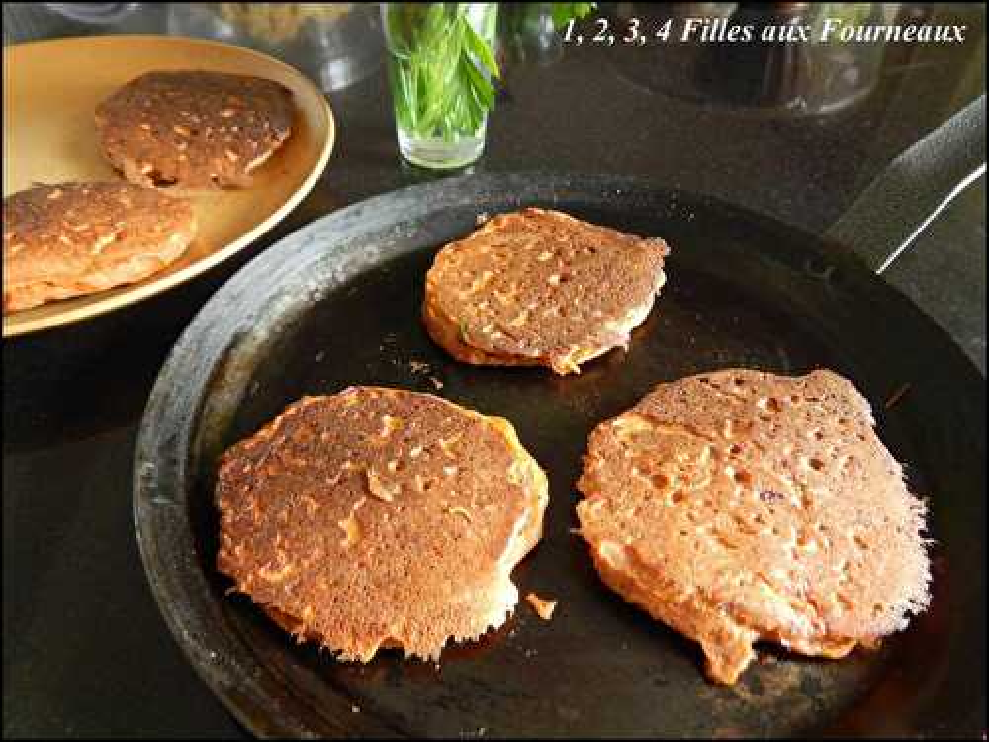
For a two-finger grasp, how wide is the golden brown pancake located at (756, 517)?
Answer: about 0.099 m
